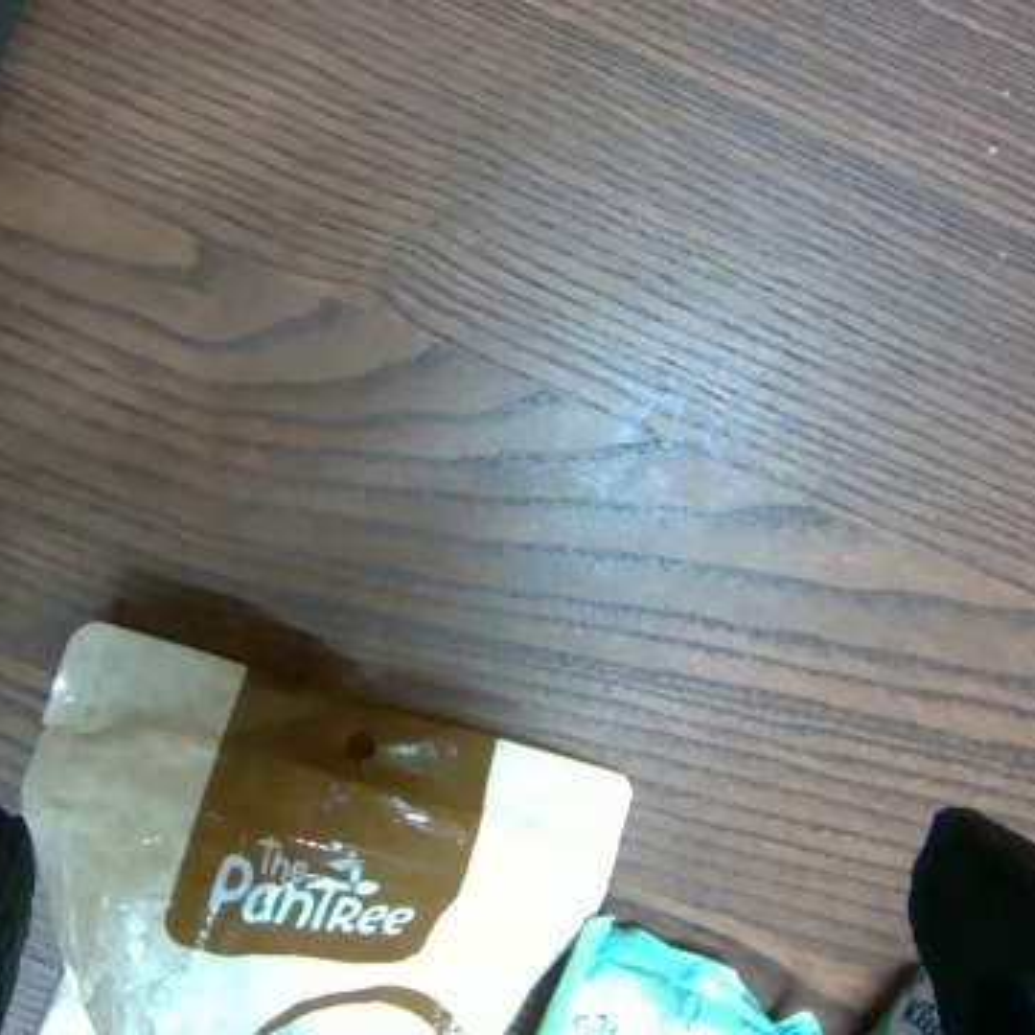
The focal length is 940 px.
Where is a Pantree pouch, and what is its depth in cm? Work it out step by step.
Position in the image: (326, 861)
Edges: (23, 806), (554, 959)
Size in pixels = √((554 - 23)² + (959 - 806)²) = 553 px
True size ≈ 14.3 cm
Distance from the camera = focal length · true size / size in pixels = 940 · 14.3 / 553 = 24.3 cm
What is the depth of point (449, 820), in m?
0.239
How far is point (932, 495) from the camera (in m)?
0.262
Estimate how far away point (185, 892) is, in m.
0.220
